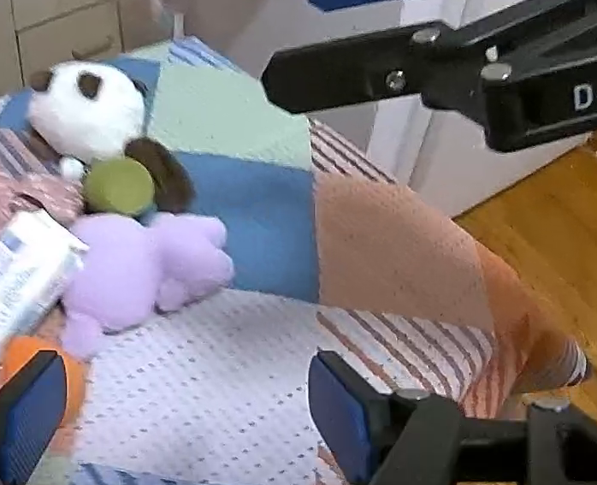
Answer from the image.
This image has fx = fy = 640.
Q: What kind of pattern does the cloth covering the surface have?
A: It has a patchwork pattern of plain, striped and dotted sections.
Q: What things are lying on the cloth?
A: Plush toys, a white packet, a round green item and an orange item.
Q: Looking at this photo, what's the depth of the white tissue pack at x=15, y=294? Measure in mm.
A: Somewhere near 303 mm.
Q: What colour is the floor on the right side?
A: The floor is a golden brown.
